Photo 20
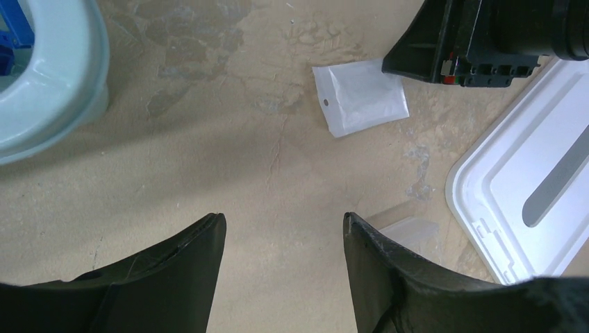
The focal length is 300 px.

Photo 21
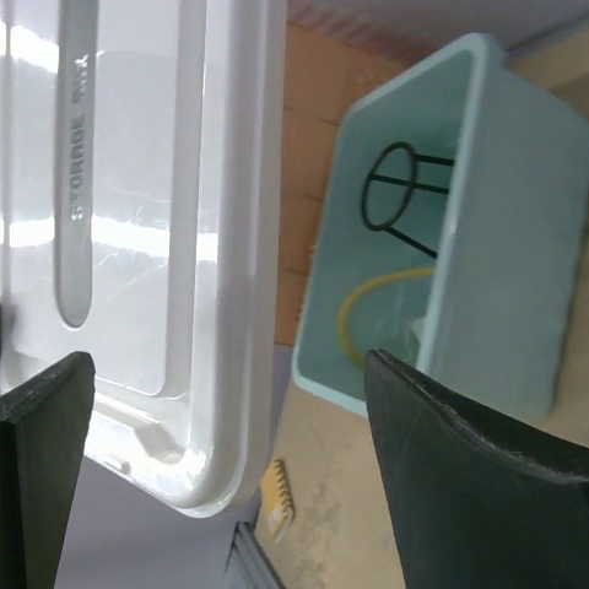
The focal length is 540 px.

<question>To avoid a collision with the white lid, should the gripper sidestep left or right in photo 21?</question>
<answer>Right</answer>
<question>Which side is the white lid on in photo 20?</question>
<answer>Right</answer>
